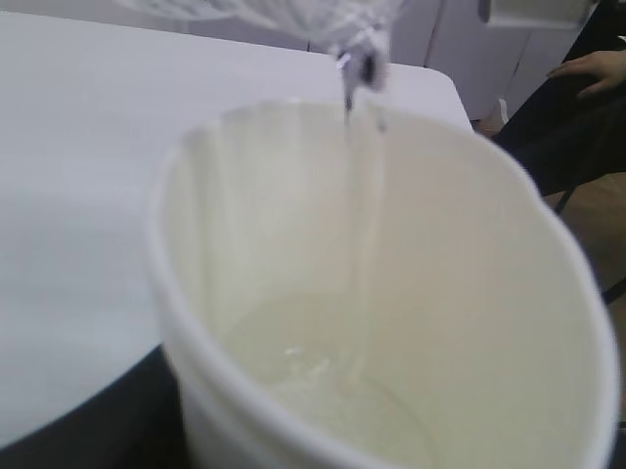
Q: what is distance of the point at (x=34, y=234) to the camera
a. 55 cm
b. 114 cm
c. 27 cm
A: c.
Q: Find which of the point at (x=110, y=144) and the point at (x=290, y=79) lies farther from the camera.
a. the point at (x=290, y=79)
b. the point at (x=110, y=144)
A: a.
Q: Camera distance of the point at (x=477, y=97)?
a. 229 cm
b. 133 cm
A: b.
